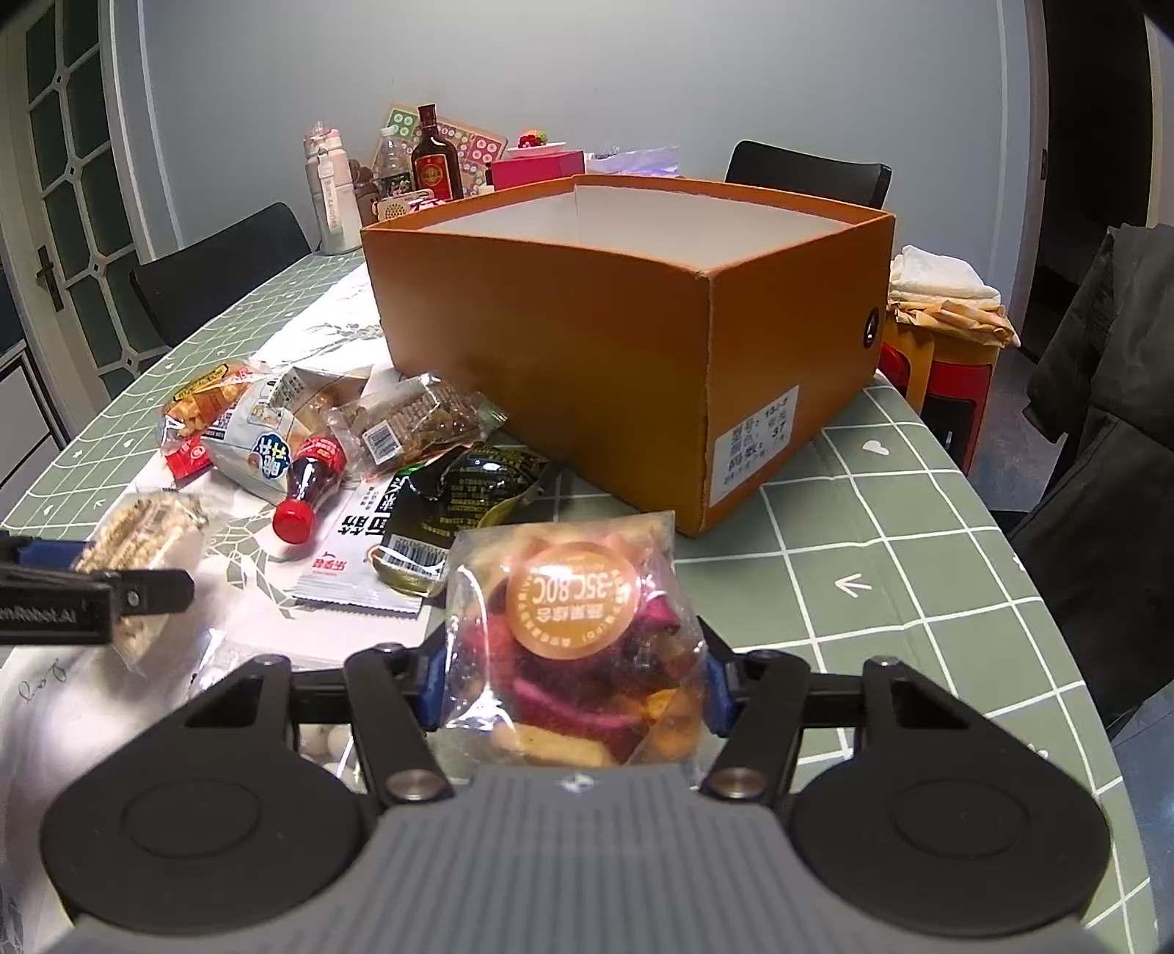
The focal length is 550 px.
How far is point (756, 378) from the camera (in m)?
0.211
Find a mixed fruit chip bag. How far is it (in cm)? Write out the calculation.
Pixel: (580, 639)
Opposite edges: (447, 640), (703, 640)
Apparent span = 703 - 447 = 256 px
Actual span ≈ 5.7 cm
Depth = focal length × actual span / apparent span = 550 × 5.7 / 256 = 12.2 cm
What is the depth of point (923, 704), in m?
0.072
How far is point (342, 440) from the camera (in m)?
0.288
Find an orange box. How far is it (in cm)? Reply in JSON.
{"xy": [624, 331], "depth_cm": 20.3}
